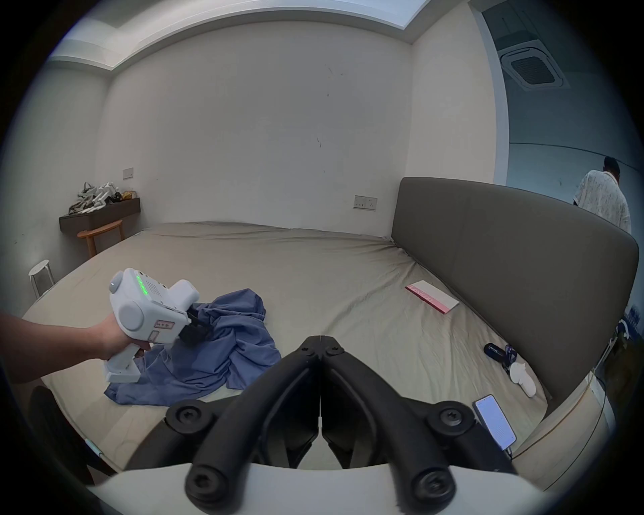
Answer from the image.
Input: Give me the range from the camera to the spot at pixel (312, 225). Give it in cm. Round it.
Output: 142
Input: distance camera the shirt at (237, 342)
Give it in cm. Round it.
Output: 36
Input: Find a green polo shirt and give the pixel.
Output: not visible
